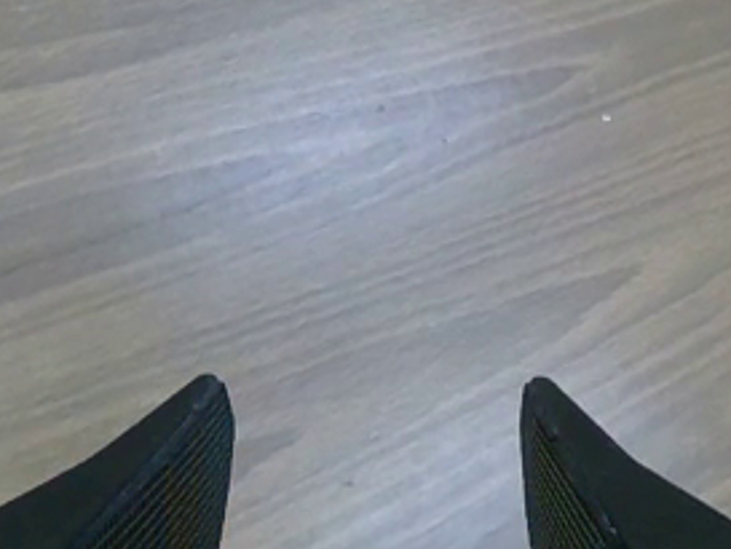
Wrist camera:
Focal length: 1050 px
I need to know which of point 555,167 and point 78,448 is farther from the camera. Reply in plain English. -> Of the pair point 555,167 and point 78,448, the one farther out is point 555,167.
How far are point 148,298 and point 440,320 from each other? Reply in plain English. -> In the real scene, point 148,298 and point 440,320 are separated by 0.093 metres, point to point.
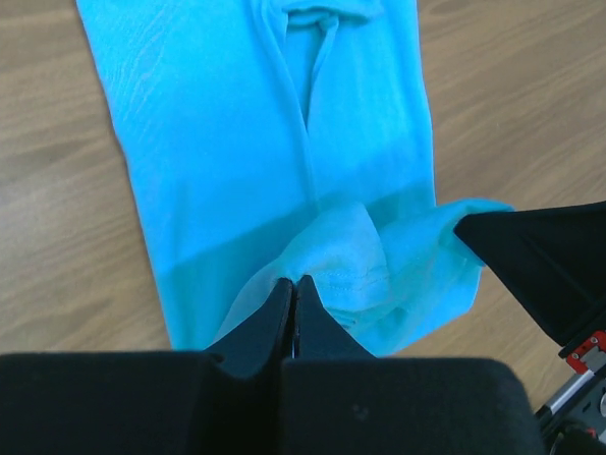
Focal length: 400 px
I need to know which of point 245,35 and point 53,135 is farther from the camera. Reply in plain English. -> Of the pair point 245,35 and point 53,135, the one farther out is point 245,35.
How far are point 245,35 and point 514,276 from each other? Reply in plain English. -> In the real scene, point 245,35 and point 514,276 are separated by 0.195 metres, point to point.
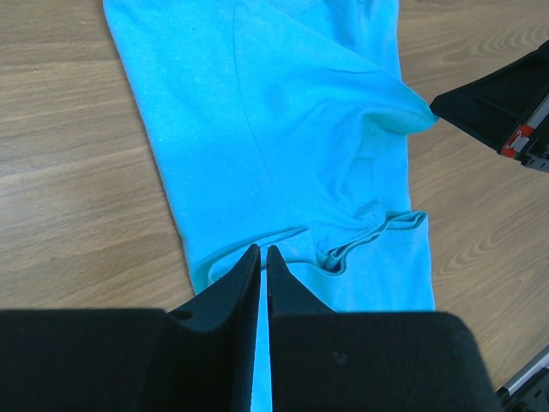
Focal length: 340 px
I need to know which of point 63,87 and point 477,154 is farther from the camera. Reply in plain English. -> Of the pair point 63,87 and point 477,154, the one farther out is point 477,154.
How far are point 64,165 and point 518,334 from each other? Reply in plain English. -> In the real scene, point 64,165 and point 518,334 are separated by 0.531 metres, point to point.
